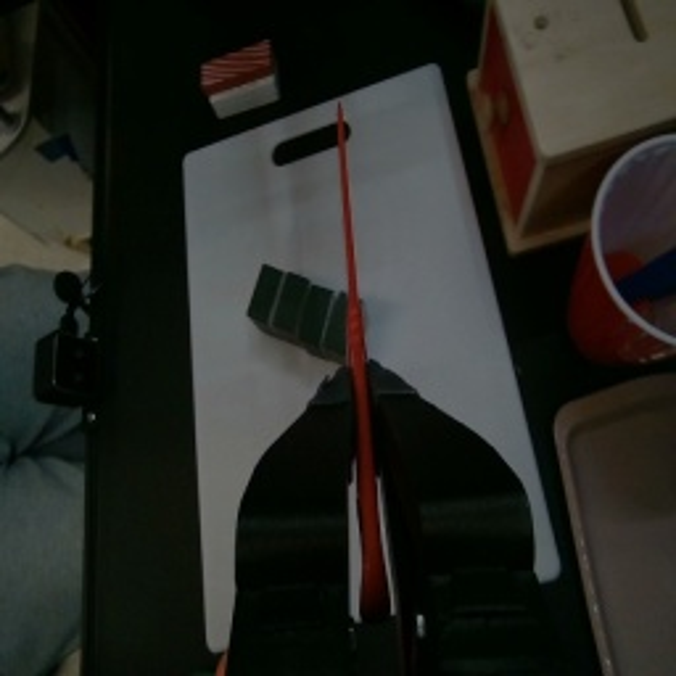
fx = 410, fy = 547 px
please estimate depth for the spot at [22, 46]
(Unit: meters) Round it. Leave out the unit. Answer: 0.89
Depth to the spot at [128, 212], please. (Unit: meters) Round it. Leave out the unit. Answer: 0.45
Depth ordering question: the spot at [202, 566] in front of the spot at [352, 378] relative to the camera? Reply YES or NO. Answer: NO.
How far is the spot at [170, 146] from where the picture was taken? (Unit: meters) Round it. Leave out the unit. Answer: 0.46
